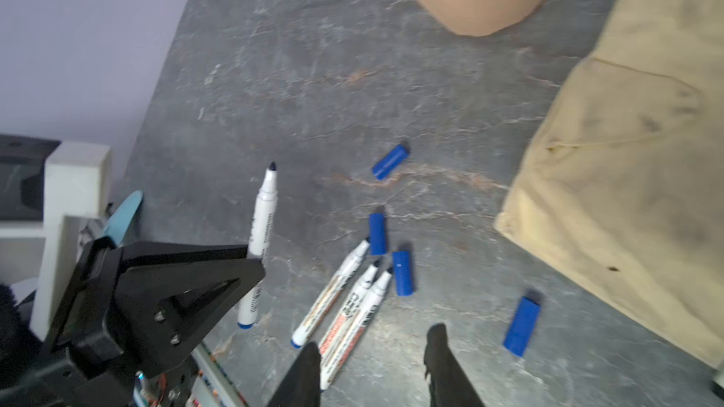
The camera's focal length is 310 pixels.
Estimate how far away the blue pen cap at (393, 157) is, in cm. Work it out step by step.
Physical size ≈ 3.6 cm
Opposite edges: (375, 176), (404, 147)
Size in the image = sqrt((404 - 375)^2 + (176 - 147)^2) = 41 px
Depth = focal length * physical size / size in the image = 310 * 3.6 / 41 = 27.2 cm
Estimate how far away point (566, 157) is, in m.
0.214
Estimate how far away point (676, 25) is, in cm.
19.3
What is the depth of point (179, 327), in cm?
20.3
